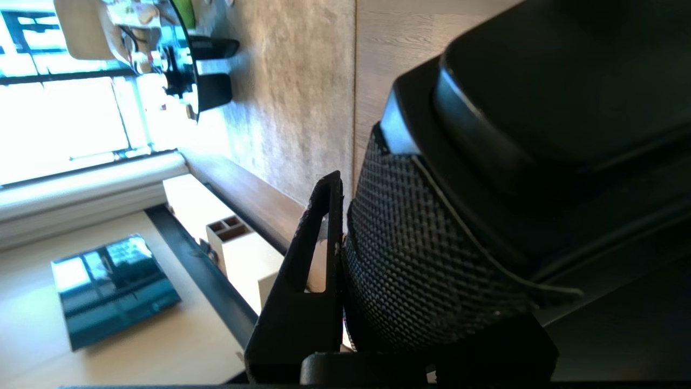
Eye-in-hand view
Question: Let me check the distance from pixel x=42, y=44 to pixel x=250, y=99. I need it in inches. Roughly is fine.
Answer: 85 inches

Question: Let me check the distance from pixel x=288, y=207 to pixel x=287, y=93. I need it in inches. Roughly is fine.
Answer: 34 inches

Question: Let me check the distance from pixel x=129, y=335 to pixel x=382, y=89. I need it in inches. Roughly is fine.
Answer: 103 inches

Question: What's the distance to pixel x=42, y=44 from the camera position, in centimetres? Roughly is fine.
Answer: 309 centimetres

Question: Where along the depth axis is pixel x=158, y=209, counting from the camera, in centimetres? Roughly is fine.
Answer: 403 centimetres

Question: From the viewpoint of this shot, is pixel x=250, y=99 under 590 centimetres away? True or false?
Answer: true

